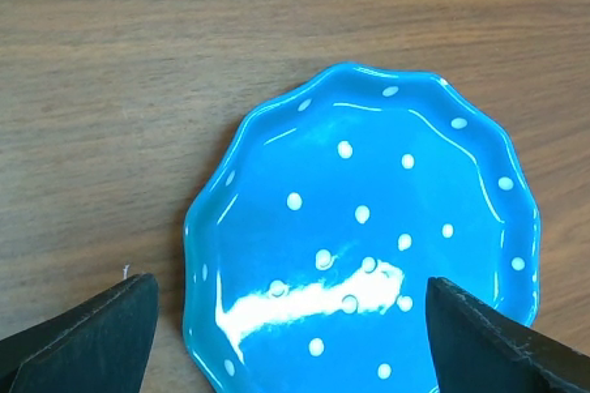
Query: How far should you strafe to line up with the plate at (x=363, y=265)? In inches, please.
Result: 1.2 in to the right.
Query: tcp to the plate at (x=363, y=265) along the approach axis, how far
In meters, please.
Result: Approximately 0.066 m.
